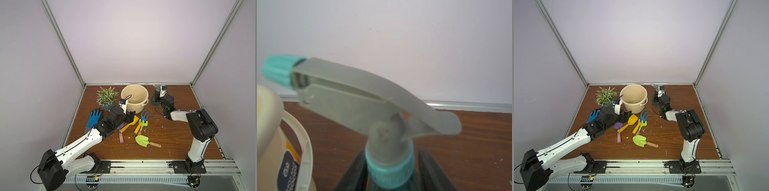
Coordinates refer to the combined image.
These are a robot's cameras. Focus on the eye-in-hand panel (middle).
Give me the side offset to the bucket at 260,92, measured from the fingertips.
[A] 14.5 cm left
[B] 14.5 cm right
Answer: [A]
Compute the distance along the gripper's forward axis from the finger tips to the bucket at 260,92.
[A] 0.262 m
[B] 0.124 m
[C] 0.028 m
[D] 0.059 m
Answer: [D]
